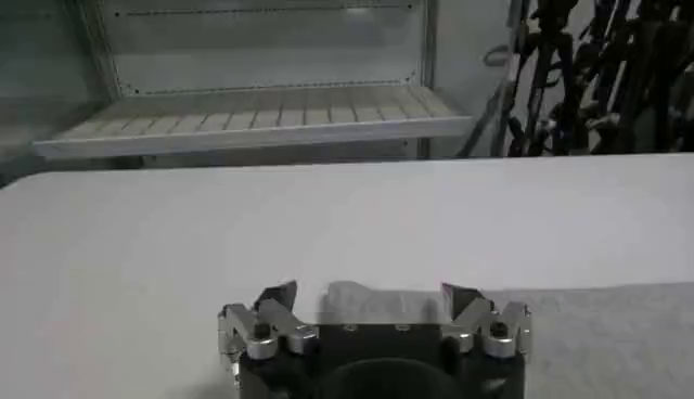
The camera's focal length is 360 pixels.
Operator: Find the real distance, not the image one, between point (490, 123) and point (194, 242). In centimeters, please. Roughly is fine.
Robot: I get 63 centimetres.
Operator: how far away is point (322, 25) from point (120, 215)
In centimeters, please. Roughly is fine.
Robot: Estimated: 85 centimetres.
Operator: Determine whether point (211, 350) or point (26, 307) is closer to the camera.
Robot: That's point (211, 350).
